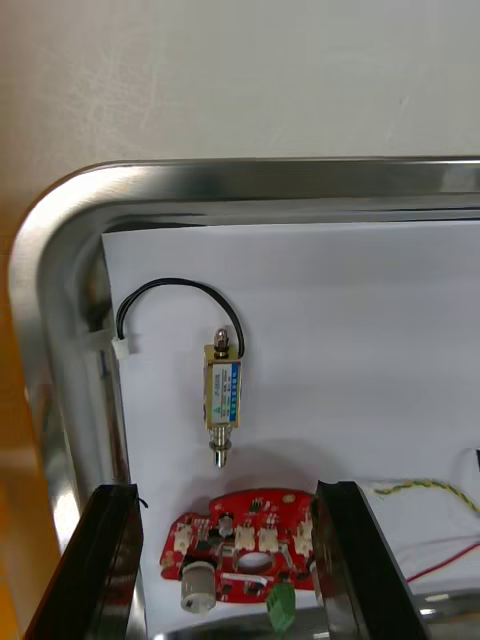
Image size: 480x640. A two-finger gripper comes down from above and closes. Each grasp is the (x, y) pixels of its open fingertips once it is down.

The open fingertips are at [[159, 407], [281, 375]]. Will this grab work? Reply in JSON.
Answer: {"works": true}

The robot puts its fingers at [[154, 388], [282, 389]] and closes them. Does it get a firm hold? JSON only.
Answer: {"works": true}

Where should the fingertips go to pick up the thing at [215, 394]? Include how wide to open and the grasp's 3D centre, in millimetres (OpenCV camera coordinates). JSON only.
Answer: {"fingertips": [[174, 391], [262, 396]], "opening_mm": 37, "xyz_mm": [-5, 35, 164]}

